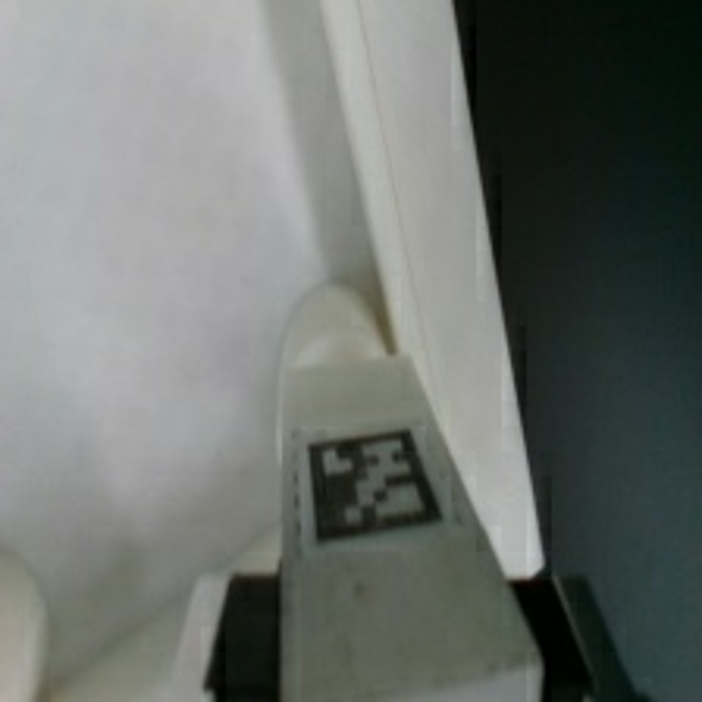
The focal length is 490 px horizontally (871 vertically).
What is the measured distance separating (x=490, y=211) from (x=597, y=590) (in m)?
0.093

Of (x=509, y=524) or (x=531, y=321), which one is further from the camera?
(x=531, y=321)

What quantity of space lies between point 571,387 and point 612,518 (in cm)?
3.5

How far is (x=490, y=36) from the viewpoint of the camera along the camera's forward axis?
0.143 meters

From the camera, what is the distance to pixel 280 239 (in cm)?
14.3

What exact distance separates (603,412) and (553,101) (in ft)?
0.207

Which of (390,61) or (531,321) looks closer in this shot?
(390,61)

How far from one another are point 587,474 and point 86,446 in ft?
0.533

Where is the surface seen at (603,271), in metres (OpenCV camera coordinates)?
(0.080, -0.014, 0.161)

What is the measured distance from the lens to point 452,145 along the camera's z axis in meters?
0.119

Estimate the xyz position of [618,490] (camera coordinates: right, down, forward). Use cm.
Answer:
(9.3, 2.9, 17.6)

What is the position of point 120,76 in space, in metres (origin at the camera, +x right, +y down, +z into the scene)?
(-0.062, -0.040, 0.130)

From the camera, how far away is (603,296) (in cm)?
16.2

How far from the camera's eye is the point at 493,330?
0.129 meters

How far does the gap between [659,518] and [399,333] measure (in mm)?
120

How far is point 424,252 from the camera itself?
0.402 ft

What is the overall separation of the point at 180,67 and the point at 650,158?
0.141m

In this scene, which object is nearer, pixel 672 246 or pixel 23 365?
pixel 23 365

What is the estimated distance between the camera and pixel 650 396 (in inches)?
6.74

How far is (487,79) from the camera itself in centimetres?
14.5

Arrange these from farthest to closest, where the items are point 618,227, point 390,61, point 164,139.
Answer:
point 618,227, point 164,139, point 390,61

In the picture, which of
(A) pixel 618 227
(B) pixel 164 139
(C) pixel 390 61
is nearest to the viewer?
(C) pixel 390 61

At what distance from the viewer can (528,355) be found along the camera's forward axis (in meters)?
0.162
